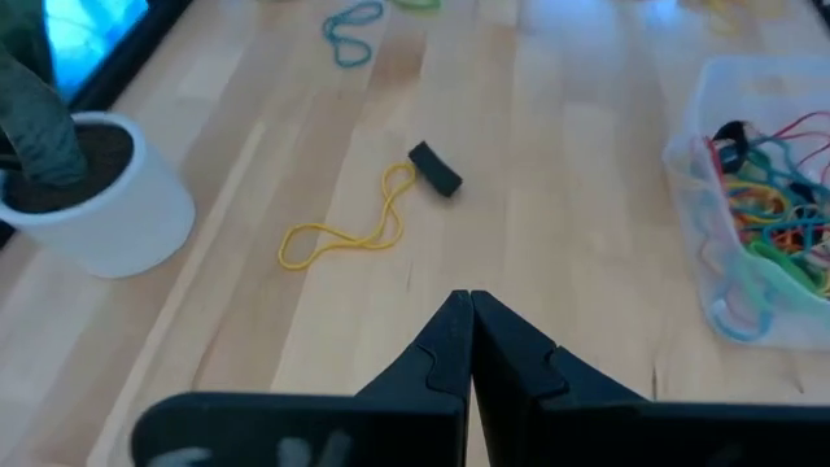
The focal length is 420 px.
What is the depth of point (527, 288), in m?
0.295
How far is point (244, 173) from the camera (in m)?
0.354
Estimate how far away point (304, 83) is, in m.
0.413
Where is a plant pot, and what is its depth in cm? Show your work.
Pixel: (119, 232)
Endpoints: (61, 255), (155, 149)
Apparent span = √((155 - 61)² + (255 - 149)²) = 142 px
Actual span ≈ 9.2 cm
Distance = focal length × actual span / apparent span = 420 × 9.2 / 142 = 27.2 cm
